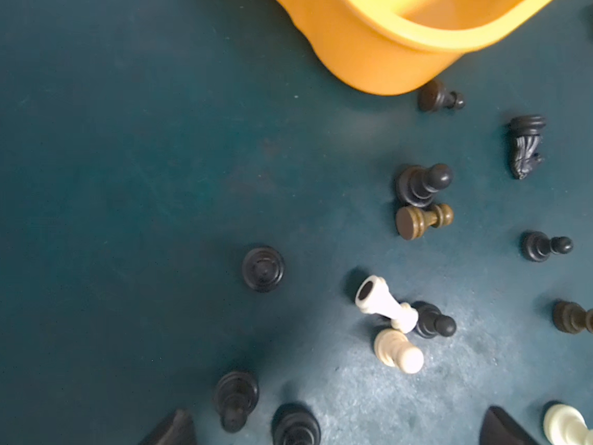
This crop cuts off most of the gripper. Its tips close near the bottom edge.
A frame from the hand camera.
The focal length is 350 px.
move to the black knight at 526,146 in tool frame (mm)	right by 101 / up by 44 / forward by 124
